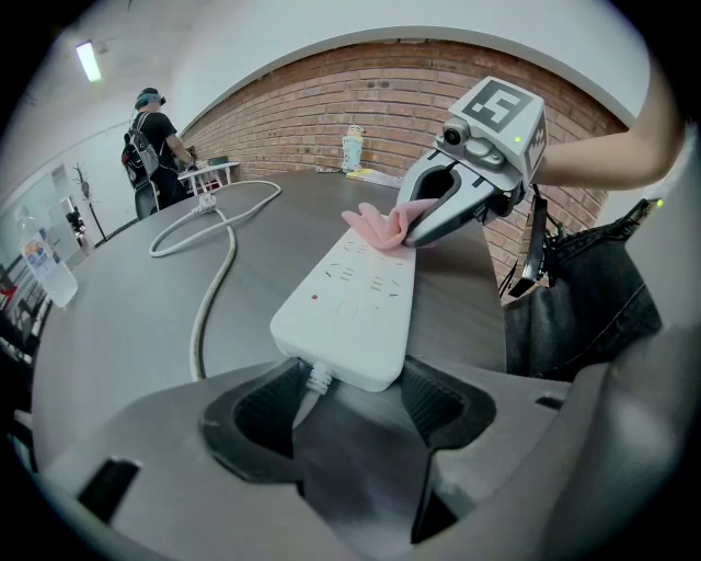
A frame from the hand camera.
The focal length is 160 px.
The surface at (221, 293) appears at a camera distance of 14.3 cm.
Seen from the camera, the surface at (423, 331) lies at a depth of 13.6 cm.
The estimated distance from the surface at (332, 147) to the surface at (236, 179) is 140.4 cm.
